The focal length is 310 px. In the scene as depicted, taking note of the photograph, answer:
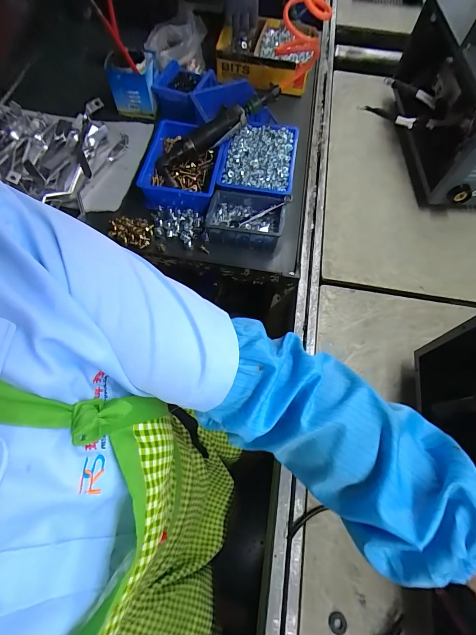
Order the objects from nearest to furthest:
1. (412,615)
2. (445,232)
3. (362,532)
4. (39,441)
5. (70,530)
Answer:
(39,441) → (70,530) → (362,532) → (412,615) → (445,232)

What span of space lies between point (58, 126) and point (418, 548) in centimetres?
94.1

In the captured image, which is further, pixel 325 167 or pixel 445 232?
pixel 325 167

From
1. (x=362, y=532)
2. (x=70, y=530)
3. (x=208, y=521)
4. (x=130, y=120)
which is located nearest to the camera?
(x=70, y=530)

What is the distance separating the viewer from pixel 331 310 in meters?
0.58

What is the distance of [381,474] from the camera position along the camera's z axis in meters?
0.22

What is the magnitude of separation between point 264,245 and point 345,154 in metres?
0.38

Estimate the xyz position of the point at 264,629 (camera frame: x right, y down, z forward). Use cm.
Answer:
(3.3, 39.3, 39.4)

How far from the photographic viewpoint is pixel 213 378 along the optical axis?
232 millimetres

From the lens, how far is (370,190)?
70.8cm

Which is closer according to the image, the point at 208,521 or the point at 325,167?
the point at 208,521

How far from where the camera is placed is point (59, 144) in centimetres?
68.6

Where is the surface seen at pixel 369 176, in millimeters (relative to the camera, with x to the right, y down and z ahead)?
(308, -330, 732)

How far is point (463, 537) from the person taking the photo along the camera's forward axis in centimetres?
19.9

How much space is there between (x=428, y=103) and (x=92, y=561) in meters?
0.95

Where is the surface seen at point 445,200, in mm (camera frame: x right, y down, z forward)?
(428, -241, 645)

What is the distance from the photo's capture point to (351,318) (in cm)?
58.0

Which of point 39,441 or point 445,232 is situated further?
point 445,232

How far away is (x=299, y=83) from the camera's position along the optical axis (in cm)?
80.1

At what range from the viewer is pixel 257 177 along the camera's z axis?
626 millimetres

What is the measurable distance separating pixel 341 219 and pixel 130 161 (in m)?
0.49

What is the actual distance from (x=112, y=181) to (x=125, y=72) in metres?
0.26

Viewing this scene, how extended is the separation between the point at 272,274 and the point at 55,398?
46.9 cm
